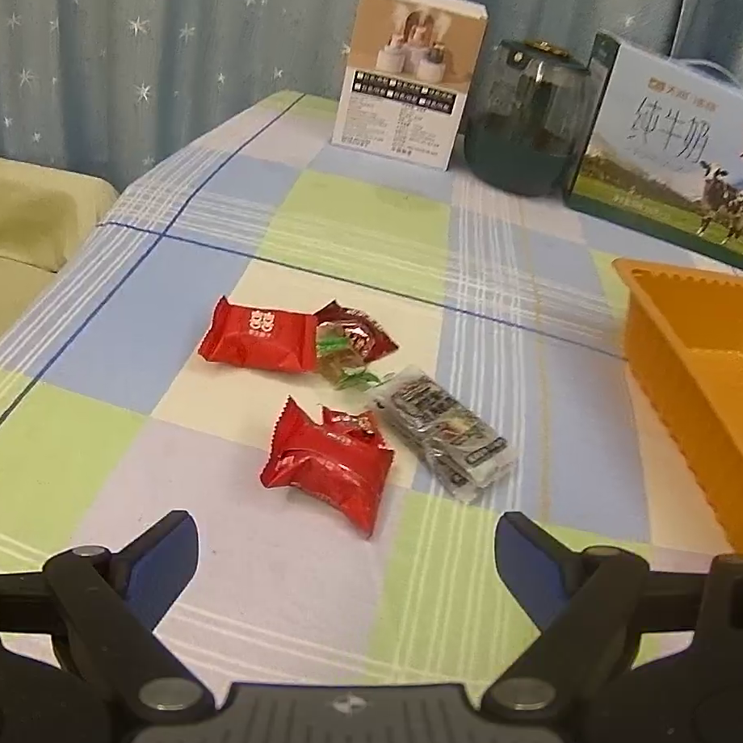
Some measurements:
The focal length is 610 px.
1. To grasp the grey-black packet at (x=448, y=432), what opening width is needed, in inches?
It's about 1.5 inches across.
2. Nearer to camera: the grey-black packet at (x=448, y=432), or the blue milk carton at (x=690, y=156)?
Should be the grey-black packet.
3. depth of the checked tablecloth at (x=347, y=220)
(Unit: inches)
Estimated at 20.1 inches.
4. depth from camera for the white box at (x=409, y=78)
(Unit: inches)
It's 22.8 inches away.
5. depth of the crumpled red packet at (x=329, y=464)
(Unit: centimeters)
Estimated at 27.9 centimeters.
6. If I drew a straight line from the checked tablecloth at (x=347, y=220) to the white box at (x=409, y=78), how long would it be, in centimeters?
It's about 20.1 centimeters.
